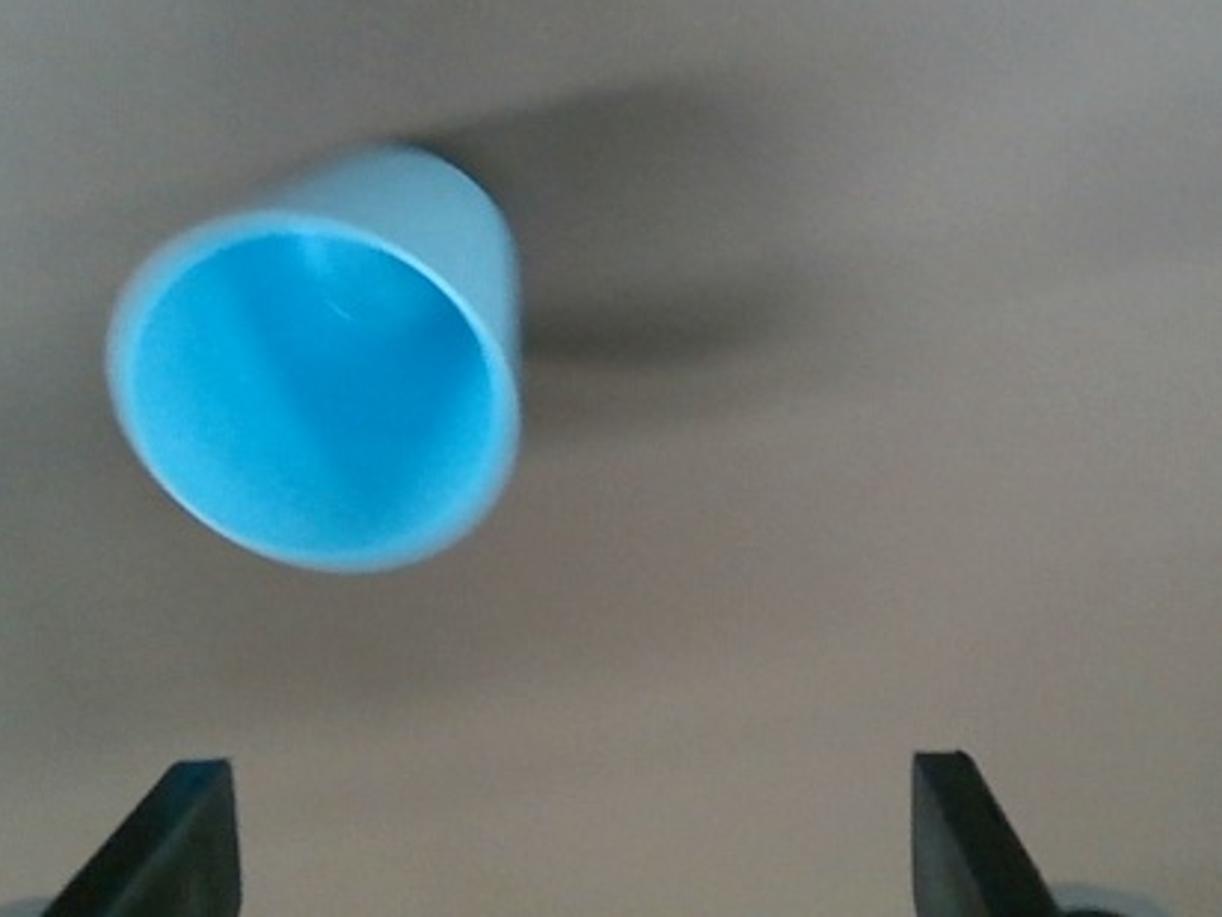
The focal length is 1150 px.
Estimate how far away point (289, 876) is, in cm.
39.8
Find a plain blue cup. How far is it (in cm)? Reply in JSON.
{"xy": [312, 354], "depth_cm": 28.7}
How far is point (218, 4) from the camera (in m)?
0.27
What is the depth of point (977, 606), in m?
0.34
